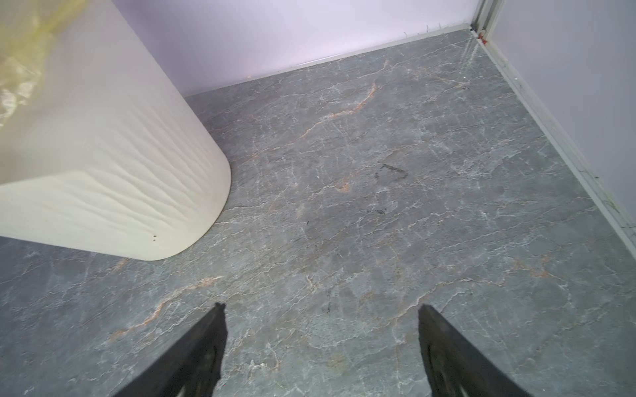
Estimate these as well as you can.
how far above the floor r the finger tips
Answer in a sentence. The fingertips are 0.206 m off the floor.
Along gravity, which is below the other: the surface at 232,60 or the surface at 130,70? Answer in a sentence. The one that's lower is the surface at 232,60.
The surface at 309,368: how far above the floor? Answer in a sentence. The surface at 309,368 is 0.000 m above the floor.
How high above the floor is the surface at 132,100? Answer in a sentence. The surface at 132,100 is 0.202 m above the floor.
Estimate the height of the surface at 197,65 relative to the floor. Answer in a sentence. The surface at 197,65 is 0.039 m above the floor.
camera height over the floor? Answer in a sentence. The camera is 0.311 m above the floor.
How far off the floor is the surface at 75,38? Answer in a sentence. The surface at 75,38 is 0.250 m above the floor.
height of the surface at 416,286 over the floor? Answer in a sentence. Measured up from the floor, the surface at 416,286 is at 0.000 m.
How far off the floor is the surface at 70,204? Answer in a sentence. Relative to the floor, the height of the surface at 70,204 is 0.181 m.
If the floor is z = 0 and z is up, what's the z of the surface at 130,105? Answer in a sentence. The surface at 130,105 is 0.201 m above the floor.
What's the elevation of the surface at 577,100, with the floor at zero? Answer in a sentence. The surface at 577,100 is 0.029 m above the floor.
